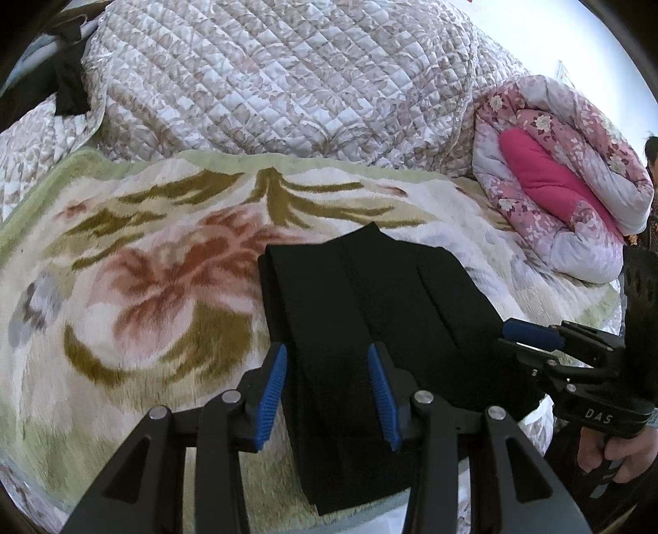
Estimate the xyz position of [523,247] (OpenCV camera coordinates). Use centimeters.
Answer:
(35.7, -6.2, 35.2)

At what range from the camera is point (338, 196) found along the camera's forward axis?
335mm

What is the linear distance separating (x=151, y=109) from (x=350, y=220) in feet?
1.335

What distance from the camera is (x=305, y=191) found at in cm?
34.1

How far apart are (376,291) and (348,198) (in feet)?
0.644

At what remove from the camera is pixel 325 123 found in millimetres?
401

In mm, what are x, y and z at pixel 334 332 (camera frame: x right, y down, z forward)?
(5, 30, 147)

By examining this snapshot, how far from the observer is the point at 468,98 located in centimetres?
39.4

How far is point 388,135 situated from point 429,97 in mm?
144

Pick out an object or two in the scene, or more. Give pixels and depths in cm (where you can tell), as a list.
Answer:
- quilted cover (288, 82): 35.2 cm
- floral fleece blanket (144, 267): 20.3 cm
- rolled pink floral duvet (567, 172)

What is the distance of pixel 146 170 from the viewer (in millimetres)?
259

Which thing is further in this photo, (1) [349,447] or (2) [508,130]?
(2) [508,130]

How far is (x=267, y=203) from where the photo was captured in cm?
30.5

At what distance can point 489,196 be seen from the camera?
0.483 m

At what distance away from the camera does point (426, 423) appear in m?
0.063

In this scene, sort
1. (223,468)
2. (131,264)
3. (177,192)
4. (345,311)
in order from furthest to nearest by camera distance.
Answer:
(177,192), (131,264), (345,311), (223,468)

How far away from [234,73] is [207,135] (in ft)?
0.425

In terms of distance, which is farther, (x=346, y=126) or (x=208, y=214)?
(x=346, y=126)
